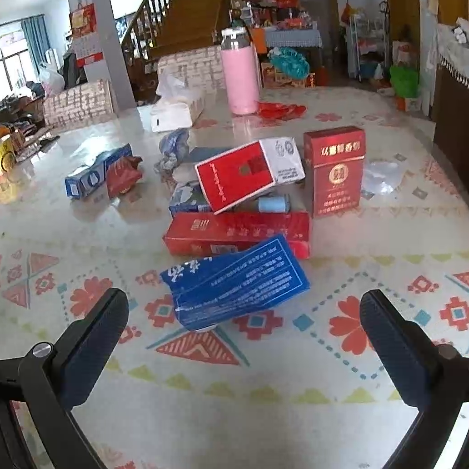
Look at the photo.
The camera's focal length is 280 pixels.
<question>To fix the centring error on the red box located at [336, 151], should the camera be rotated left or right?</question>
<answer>right</answer>
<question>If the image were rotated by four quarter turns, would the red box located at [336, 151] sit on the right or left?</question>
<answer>right</answer>
